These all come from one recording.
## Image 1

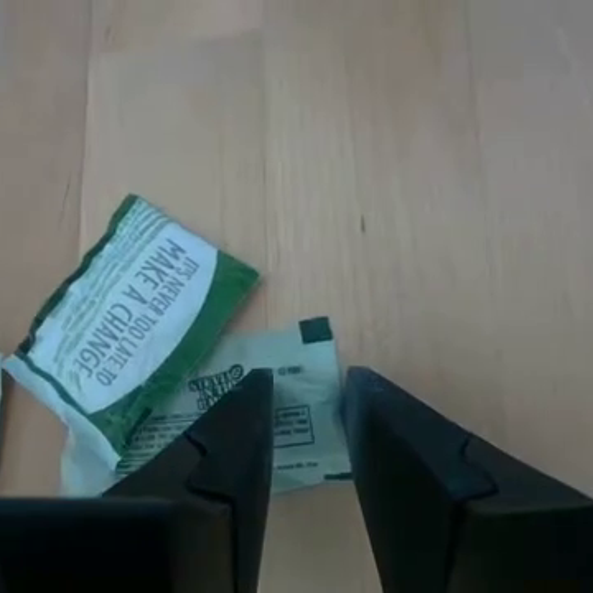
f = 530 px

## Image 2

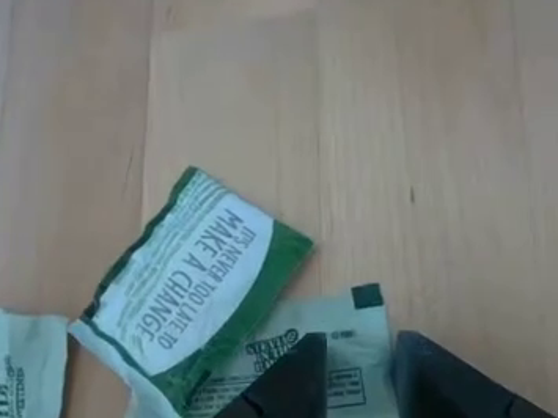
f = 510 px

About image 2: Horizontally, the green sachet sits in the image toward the left.
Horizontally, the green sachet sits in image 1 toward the left.
